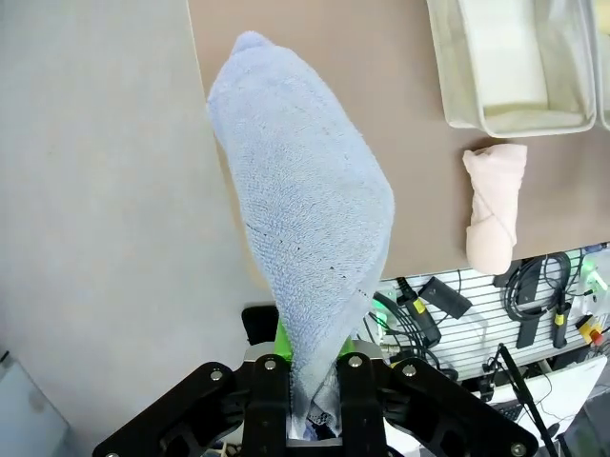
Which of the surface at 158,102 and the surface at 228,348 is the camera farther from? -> the surface at 228,348
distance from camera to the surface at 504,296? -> about 79.9cm
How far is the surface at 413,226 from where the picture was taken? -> about 58.7cm
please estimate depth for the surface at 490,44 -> about 43.9cm
